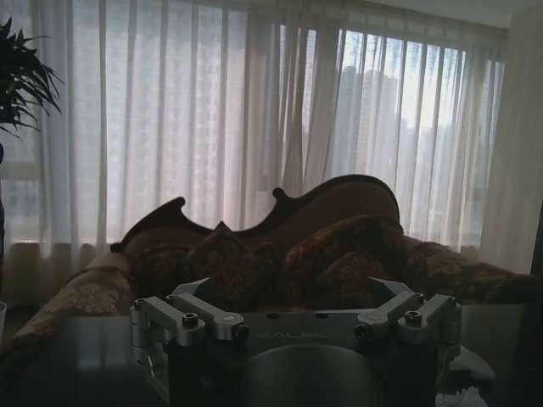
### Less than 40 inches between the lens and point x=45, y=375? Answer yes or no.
Yes.

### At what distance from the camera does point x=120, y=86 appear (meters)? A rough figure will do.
2.24 meters.

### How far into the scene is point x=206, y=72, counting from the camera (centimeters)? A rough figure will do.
236 centimeters.

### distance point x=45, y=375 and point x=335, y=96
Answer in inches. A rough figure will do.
101 inches.

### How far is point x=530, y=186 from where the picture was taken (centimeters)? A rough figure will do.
213 centimeters.

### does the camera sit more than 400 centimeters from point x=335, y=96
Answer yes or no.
No.

